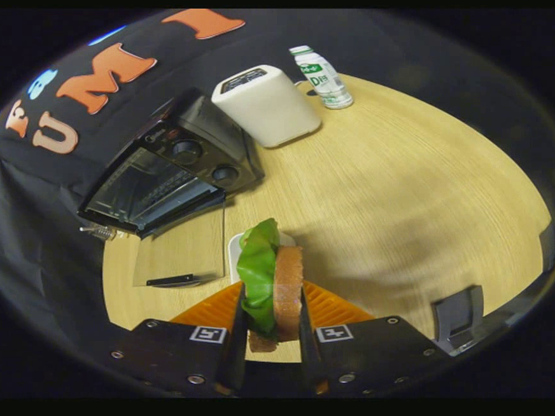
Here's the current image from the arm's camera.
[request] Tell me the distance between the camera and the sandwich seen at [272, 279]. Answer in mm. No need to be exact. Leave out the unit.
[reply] 108
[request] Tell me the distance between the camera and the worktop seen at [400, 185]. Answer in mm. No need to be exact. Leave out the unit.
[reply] 217
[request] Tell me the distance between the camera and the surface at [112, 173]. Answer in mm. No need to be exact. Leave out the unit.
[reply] 238
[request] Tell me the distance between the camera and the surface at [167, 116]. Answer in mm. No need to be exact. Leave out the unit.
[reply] 186
